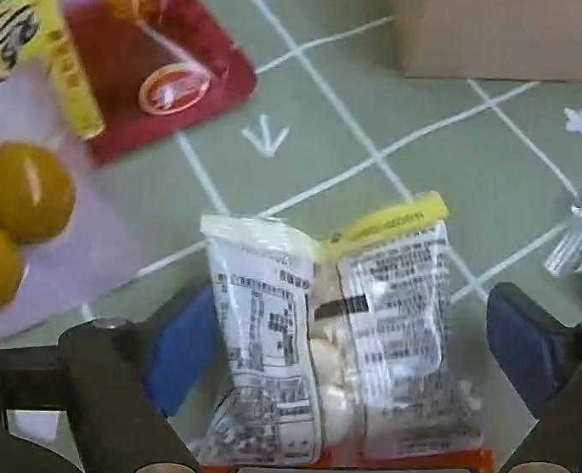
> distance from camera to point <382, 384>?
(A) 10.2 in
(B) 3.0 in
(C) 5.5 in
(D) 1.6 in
C
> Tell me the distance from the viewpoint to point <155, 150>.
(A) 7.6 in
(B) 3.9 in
A
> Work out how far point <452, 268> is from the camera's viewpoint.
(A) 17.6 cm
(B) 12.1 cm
A
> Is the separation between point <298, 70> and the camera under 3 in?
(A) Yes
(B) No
B
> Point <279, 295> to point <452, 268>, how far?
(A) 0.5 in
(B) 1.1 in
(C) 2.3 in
C
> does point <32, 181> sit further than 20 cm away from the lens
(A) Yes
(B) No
B
